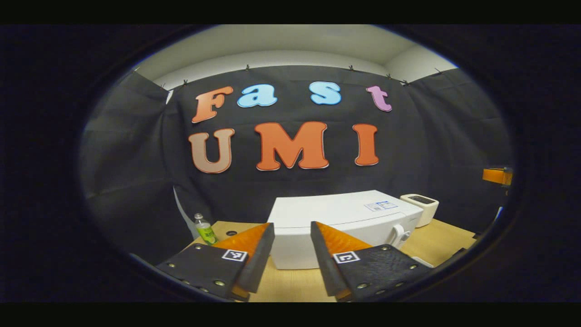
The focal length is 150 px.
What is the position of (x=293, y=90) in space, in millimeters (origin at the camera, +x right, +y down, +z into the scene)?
(22, -494, 735)

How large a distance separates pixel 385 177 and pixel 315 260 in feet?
2.307

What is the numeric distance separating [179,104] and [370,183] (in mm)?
1455

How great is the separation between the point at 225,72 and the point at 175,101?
0.468 metres

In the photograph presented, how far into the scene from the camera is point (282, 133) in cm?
73.8

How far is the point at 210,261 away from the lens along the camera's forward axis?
60mm

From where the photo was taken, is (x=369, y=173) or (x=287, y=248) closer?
(x=287, y=248)

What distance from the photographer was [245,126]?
2.449ft

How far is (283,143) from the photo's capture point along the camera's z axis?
0.741 metres

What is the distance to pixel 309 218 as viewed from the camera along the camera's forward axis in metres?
0.371

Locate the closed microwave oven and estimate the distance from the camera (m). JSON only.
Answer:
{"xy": [345, 222], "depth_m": 0.322}

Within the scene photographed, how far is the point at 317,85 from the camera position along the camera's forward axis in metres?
0.736

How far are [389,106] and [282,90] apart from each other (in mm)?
712

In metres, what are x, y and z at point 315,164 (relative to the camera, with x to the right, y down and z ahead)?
(0.131, -0.009, 0.749)

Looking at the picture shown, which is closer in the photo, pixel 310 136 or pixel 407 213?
pixel 407 213

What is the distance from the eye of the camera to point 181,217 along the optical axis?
83.9 centimetres

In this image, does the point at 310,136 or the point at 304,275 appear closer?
the point at 304,275

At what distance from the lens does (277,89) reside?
73.8 centimetres
